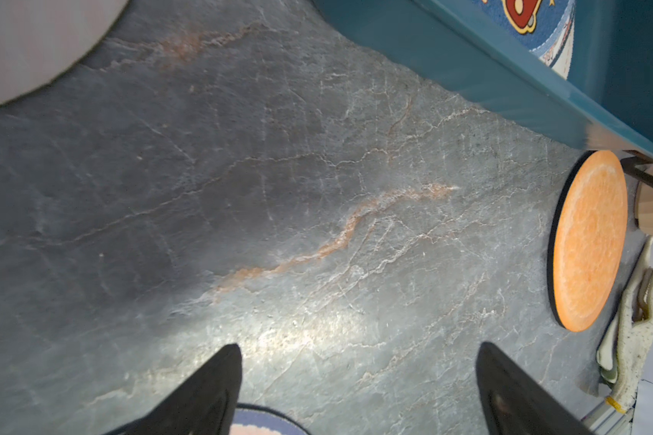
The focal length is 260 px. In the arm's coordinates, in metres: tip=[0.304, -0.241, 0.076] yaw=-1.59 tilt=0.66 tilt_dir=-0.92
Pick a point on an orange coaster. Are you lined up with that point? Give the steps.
Orange coaster: pixel (591, 218)
Where the gripper would land if lowered straight down: (296, 300)
Error right in the picture ≈ 0.362 m
Error up in the picture ≈ 0.025 m
Picture right, in the arm's axes = (cos(yaw), sin(yaw)) = (cos(-1.59), sin(-1.59)) = (-0.019, -1.000)
Picture up, in the arm's axes = (-sin(yaw), cos(yaw)) = (1.000, -0.019)
Move = error right · picture right + error up · picture up = 0.362 · (-0.019, -1.000) + 0.025 · (1.000, -0.019) = (0.018, -0.362) m
Target = tip + move = (0.304, -0.241) + (0.018, -0.362) = (0.322, -0.603) m
Distance to move = √(0.018² + (-0.362)²) = 0.362 m
Lined up (within 0.02 m)? 0.362 ≥ 0.02, so no
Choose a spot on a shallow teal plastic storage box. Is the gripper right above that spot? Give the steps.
Shallow teal plastic storage box: pixel (439, 33)
Where the gripper would land if lowered straight down: (296, 300)
Error right in the picture ≈ 0.041 m
Error up in the picture ≈ 0.117 m
Picture right, in the arm's axes = (cos(yaw), sin(yaw)) = (cos(-1.59), sin(-1.59)) = (-0.019, -1.000)
Picture up, in the arm's axes = (-sin(yaw), cos(yaw)) = (1.000, -0.019)
Move = error right · picture right + error up · picture up = 0.041 · (-0.019, -1.000) + 0.117 · (1.000, -0.019) = (0.116, -0.043) m
Target = tip + move = (0.304, -0.241) + (0.116, -0.043) = (0.420, -0.284) m
Distance to move = √(0.116² + (-0.043)²) = 0.124 m
Lined up (within 0.02 m)? 0.124 ≥ 0.02, so no
